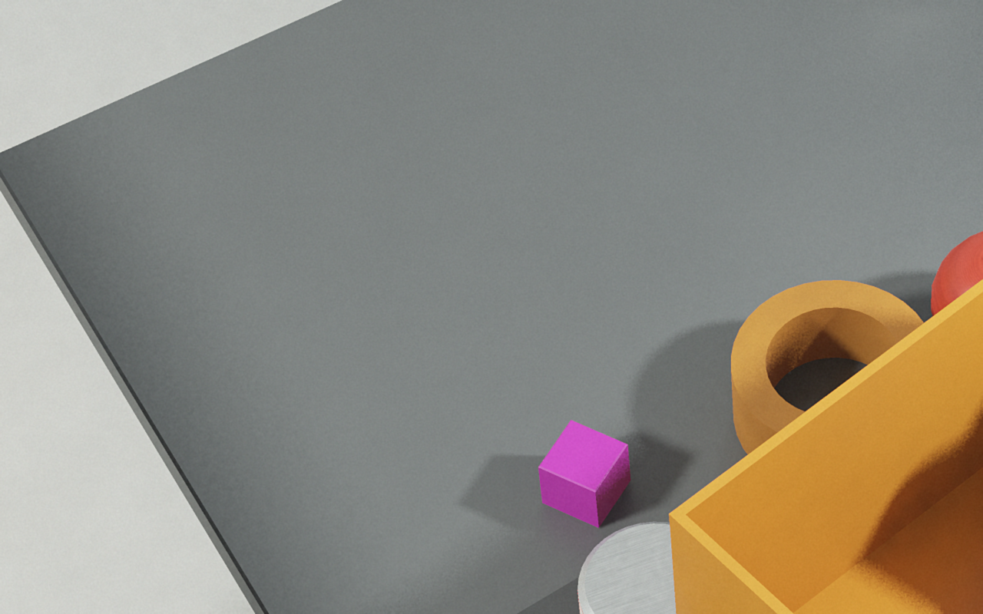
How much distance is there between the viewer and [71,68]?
12.038 ft

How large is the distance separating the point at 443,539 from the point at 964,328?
32.8 centimetres

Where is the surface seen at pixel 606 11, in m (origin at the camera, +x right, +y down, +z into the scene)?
(0.071, -0.182, 2.615)

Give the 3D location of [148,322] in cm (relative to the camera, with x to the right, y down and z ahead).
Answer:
(-20.1, 0.9, 249.5)

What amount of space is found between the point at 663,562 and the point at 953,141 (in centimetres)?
36.6

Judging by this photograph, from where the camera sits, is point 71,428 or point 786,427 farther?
point 71,428

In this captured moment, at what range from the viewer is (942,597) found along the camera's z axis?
7.658 ft

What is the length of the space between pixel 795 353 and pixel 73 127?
0.478 m

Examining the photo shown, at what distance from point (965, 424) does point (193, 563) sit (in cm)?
113.6

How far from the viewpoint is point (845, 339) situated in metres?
2.426

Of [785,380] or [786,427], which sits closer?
[786,427]

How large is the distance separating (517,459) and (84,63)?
1.341m

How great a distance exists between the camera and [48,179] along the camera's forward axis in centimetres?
256.6

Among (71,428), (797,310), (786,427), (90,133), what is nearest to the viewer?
(786,427)

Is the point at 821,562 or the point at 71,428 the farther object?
the point at 71,428

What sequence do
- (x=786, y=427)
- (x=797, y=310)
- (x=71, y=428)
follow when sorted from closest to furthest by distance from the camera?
(x=786, y=427) < (x=797, y=310) < (x=71, y=428)

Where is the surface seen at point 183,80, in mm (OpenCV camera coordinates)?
(-189, -139, 2606)

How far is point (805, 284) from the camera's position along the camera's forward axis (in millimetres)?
2414

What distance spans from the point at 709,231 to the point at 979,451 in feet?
0.769

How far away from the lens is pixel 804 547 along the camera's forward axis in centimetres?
229.5

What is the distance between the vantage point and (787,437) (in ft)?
7.225

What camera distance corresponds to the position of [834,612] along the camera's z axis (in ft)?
7.655

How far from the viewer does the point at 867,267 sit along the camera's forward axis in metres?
2.481
